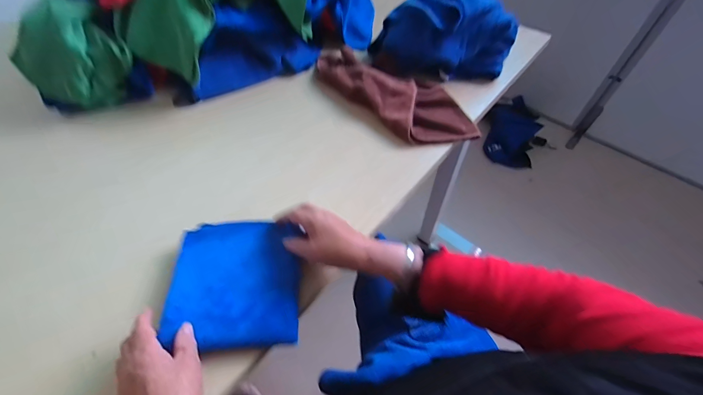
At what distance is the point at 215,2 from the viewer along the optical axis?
63.2 centimetres

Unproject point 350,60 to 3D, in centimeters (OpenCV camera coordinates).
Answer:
(-0.2, -30.2, 69.5)

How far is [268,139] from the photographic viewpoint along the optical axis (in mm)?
784

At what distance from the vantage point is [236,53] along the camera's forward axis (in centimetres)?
69.7

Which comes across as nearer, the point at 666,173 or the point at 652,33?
the point at 652,33

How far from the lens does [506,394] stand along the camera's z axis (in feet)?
0.625

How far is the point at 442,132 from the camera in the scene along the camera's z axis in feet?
1.975

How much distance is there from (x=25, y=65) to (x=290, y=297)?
753mm

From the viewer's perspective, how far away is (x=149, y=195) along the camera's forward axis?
68.2cm

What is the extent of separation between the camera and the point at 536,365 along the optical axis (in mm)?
204

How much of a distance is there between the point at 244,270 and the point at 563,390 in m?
0.354

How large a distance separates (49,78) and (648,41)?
2134mm

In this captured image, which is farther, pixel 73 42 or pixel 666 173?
pixel 666 173

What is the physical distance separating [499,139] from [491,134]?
0.045m

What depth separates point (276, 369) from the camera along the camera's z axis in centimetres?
106.0

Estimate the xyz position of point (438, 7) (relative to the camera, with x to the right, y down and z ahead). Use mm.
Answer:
(177, -385, 641)

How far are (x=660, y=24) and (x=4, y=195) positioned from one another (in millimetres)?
2640

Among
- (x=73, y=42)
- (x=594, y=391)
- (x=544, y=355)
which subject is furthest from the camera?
(x=73, y=42)

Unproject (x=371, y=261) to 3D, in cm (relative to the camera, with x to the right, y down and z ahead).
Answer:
(2.3, 7.4, 36.5)

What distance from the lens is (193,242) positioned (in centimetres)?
45.2

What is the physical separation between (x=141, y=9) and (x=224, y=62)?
166 millimetres

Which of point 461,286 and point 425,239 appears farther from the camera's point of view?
point 425,239

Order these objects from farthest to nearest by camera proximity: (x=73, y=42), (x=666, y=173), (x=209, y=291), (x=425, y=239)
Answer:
(x=666, y=173)
(x=425, y=239)
(x=73, y=42)
(x=209, y=291)
